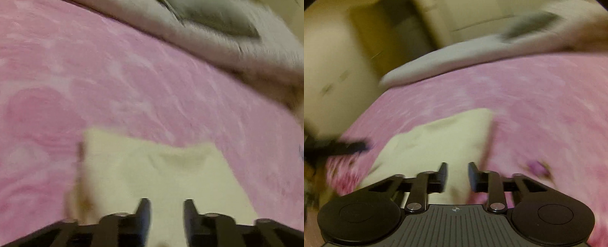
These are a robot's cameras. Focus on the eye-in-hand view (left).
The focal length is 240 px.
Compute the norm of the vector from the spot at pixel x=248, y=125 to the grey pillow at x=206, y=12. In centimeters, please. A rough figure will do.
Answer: I get 46 cm.
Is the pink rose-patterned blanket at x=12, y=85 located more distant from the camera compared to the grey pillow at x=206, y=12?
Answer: No.
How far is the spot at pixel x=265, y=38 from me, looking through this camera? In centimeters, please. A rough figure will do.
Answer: 95 cm from the camera.
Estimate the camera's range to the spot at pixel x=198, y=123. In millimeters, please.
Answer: Its depth is about 522 mm.
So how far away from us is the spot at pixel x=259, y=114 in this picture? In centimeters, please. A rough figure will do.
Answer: Roughly 82 cm.
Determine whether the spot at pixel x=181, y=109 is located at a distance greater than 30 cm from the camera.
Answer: Yes.
